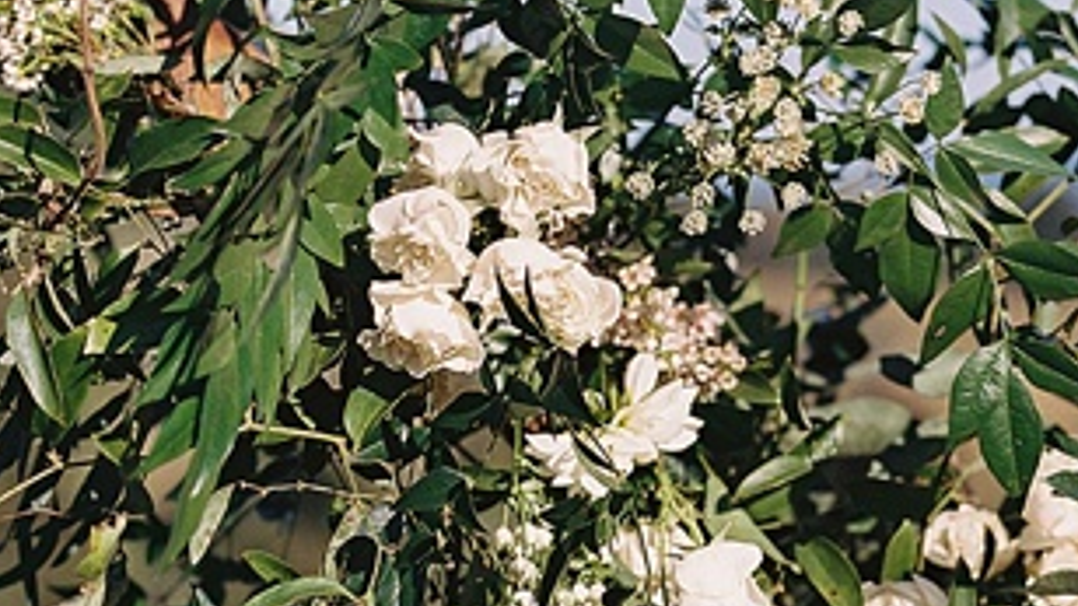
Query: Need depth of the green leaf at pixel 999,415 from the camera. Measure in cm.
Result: 115.2 cm
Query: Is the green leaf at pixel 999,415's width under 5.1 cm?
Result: yes
